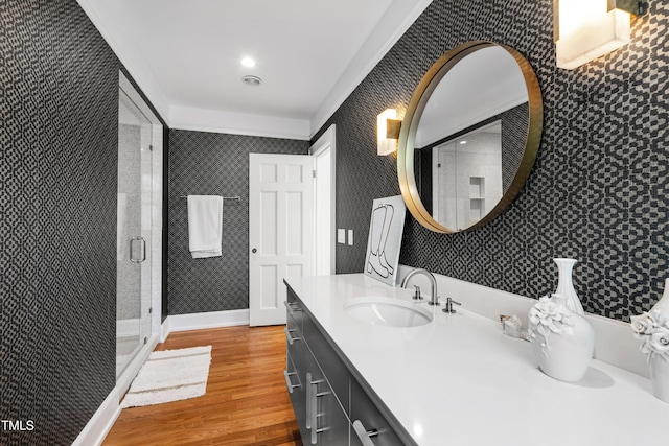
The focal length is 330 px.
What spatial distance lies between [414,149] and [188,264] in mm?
2954

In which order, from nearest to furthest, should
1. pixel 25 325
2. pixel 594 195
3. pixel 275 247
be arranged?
pixel 594 195 → pixel 25 325 → pixel 275 247

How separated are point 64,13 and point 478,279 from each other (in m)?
2.10

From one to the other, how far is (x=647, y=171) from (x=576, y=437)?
61 cm

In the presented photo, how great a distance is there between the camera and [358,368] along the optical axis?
2.58 feet

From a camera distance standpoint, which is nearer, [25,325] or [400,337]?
[400,337]

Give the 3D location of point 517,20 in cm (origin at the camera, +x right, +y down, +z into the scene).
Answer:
(61, -67, 109)

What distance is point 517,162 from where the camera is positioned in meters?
1.04

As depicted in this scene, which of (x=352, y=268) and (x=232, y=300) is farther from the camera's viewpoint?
(x=232, y=300)

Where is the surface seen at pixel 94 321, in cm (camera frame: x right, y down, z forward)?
(-132, 54, 181)

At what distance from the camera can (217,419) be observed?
6.54ft

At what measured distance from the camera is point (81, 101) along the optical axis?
163cm

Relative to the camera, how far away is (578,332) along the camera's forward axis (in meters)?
0.70

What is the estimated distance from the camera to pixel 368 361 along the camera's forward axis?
82 cm

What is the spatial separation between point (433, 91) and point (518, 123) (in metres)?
0.55

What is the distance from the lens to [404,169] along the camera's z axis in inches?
66.9

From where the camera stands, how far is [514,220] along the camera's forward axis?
111cm

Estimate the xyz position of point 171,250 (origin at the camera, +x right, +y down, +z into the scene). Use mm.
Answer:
(-1771, 296, 3590)

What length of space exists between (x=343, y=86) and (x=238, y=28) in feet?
3.08

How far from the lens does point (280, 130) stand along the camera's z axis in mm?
3939

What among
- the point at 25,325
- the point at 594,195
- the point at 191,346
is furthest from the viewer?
the point at 191,346

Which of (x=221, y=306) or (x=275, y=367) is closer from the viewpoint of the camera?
(x=275, y=367)

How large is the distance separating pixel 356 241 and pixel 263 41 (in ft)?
5.10
